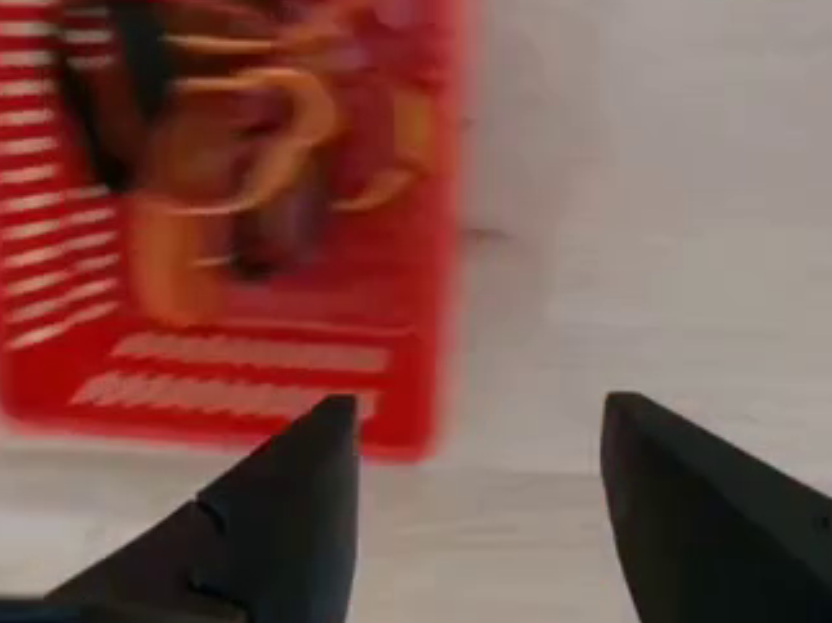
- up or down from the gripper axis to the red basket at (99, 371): down
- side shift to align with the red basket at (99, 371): 97 mm left
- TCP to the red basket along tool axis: 119 mm
